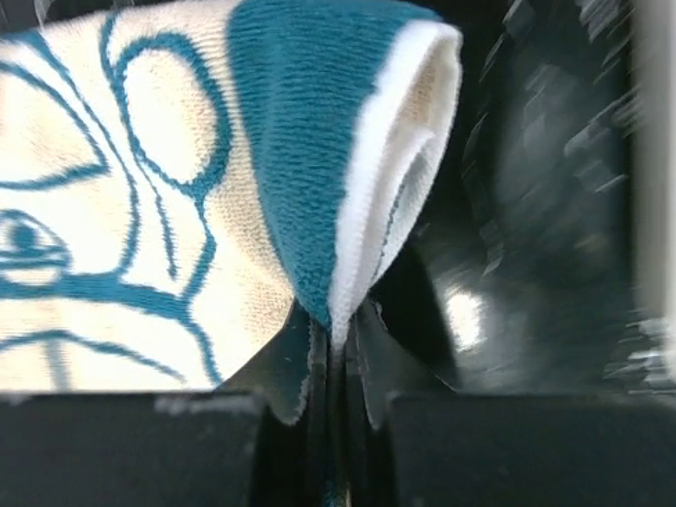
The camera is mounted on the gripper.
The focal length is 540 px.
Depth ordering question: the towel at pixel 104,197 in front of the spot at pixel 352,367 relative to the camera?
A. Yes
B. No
B.

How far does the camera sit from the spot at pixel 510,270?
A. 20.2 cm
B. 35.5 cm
A.

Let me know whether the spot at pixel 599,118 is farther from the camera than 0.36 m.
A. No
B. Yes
A.

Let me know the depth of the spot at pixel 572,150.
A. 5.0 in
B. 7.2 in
B.

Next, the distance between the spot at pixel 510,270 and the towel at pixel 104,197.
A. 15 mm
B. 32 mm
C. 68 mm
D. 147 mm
D.

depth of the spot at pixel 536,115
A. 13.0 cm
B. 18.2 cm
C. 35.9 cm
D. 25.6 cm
B.

